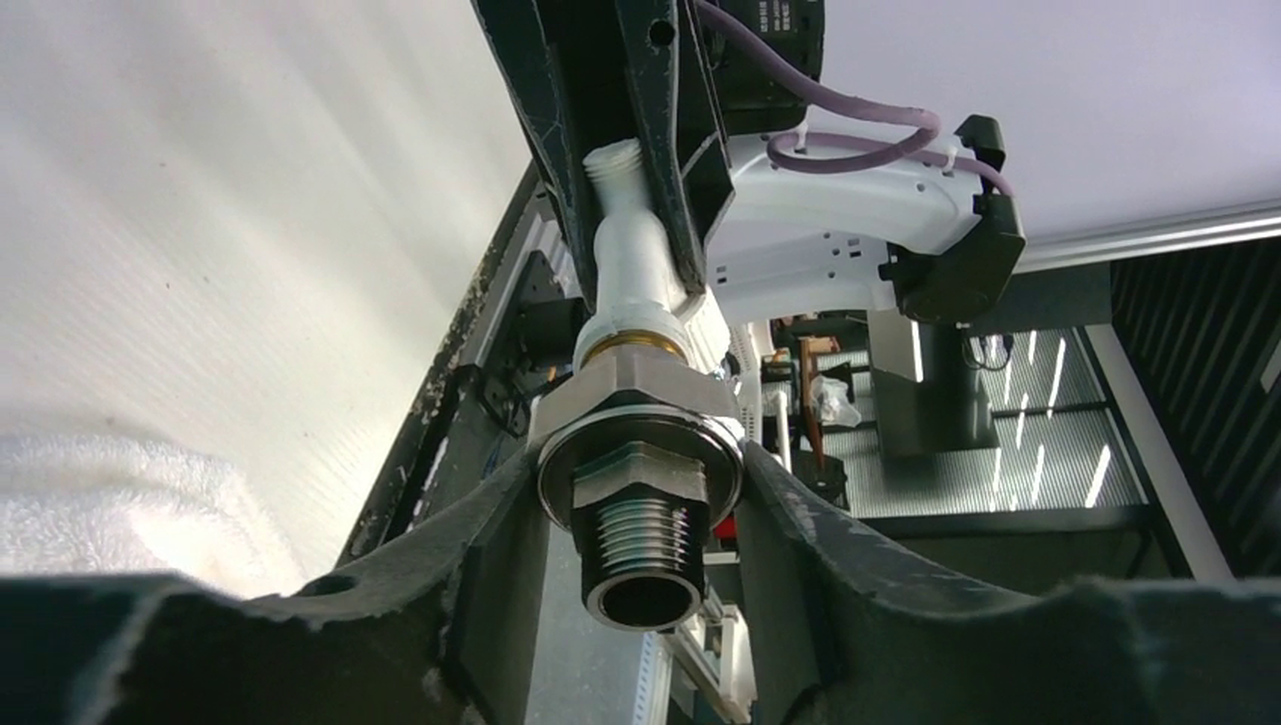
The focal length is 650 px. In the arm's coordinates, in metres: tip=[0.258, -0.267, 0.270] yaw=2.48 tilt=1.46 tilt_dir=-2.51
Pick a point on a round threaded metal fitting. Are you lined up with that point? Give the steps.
Round threaded metal fitting: at (642, 529)
Going straight down, the gripper lands at: (114, 506)
Gap right in the picture ≈ -0.029 m (measured parallel to the ground, though from here the point appears right of the landing spot)
Gap up in the picture ≈ -0.023 m
Picture right, in the arm's axes = (cos(yaw), sin(yaw)) = (cos(2.48), sin(2.48)) = (-0.789, 0.614)
Picture up, in the arm's axes = (-sin(yaw), cos(yaw)) = (-0.614, -0.789)
Move = gap right × picture right + gap up × picture up = -0.029 × (-0.789, 0.614) + (-0.023) × (-0.614, -0.789) = (0.037, 0.000) m
Goal = tip + move = (0.258, -0.267) + (0.037, 0.000) = (0.295, -0.267) m
Distance to move = √(0.037² + 0.000²) = 0.037 m
Lined up (within 0.02 m)? 0.037 ≥ 0.02, so no
